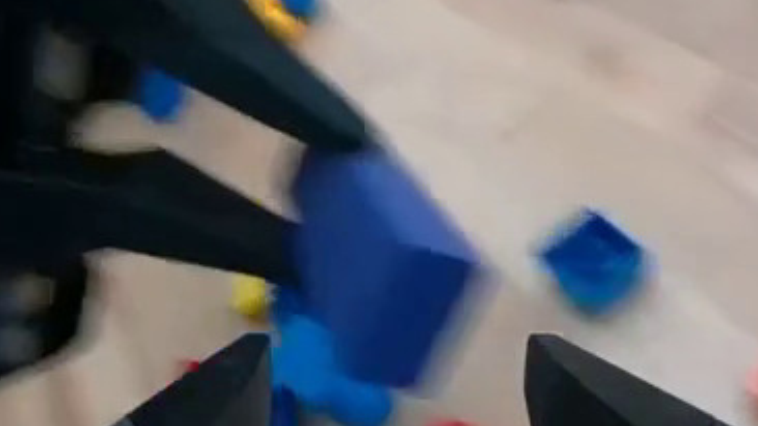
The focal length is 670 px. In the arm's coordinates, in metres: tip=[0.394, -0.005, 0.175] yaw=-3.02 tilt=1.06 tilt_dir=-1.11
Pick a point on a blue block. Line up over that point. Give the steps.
Blue block: pixel (384, 253)
Spot straight below the gripper: (400, 356)
Offset right in the picture ≈ 0.006 m (measured parallel to the ground, though from here the point appears left of the landing spot)
Offset up in the picture ≈ 0.007 m
Picture right, in the arm's axes = (cos(yaw), sin(yaw)) = (cos(-3.02), sin(-3.02)) = (-0.993, -0.121)
Picture up, in the arm's axes = (-sin(yaw), cos(yaw)) = (0.121, -0.993)
Move = offset right × picture right + offset up × picture up = 0.006 × (-0.993, -0.121) + 0.007 × (0.121, -0.993) = (-0.005, -0.008) m
Target = tip + move = (0.394, -0.005) + (-0.005, -0.008) = (0.389, -0.013) m
Distance to move = √((-0.005)² + (-0.008)²) = 0.009 m
Lined up already (within 0.02 m)? 0.009 < 0.02, so yes
